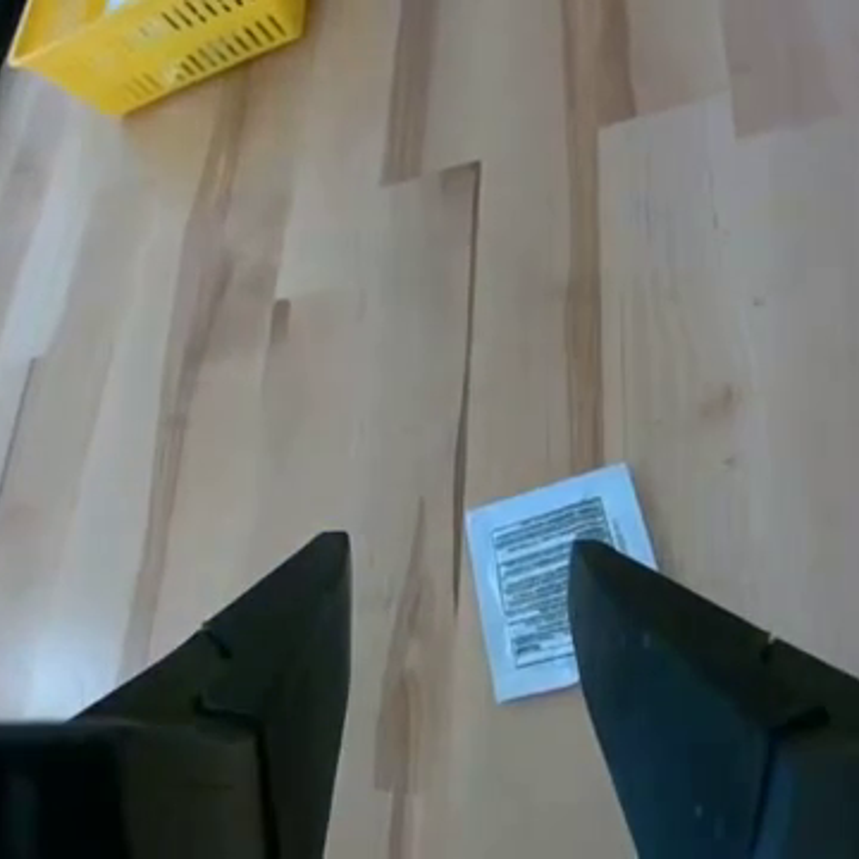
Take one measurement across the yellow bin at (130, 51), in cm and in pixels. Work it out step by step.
True size: about 12.1 cm
Edge pixels: (10, 57), (249, 57)
Size in the image = 249 - 10 = 239 px
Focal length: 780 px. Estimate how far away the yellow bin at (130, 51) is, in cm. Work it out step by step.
Depth = focal length * true size / size in the image = 780 * 12.1 / 239 = 39.5 cm
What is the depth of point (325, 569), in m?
0.094
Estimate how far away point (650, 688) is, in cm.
8.0
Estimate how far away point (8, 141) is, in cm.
47.6
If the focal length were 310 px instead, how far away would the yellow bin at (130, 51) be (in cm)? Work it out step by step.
Depth = focal length * true size / size in the image = 310 * 12.1 / 239 = 15.7 cm
